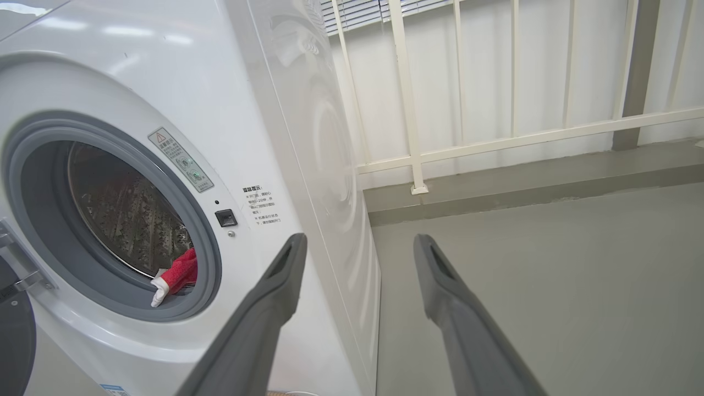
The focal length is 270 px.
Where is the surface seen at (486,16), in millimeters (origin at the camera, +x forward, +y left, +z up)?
(897, -475, 628)

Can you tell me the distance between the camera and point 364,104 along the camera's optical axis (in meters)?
1.08

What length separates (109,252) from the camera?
487mm

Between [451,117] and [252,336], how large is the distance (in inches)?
45.29

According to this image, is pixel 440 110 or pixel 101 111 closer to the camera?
pixel 101 111

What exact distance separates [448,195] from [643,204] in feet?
2.00

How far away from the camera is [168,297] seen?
460 mm

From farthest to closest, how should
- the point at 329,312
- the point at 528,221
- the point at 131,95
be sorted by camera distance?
the point at 528,221 > the point at 329,312 > the point at 131,95

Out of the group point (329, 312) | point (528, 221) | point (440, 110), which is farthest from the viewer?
point (440, 110)

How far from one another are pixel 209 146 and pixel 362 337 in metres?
0.41

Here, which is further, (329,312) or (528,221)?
(528,221)

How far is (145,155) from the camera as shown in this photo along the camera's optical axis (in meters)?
0.30

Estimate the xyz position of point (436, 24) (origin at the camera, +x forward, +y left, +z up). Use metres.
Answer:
(0.938, -0.315, 0.621)

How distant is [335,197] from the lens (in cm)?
44.2

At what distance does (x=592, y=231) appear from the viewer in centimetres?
77.9

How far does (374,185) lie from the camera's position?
1.24 meters

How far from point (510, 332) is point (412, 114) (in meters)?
0.75

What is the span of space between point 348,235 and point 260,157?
0.884 feet

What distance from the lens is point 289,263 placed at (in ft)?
0.27

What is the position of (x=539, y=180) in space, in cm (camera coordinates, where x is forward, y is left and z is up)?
(98.1, -71.0, 6.6)

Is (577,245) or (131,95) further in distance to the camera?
(577,245)

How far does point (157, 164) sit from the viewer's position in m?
0.31

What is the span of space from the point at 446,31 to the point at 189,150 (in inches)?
39.36
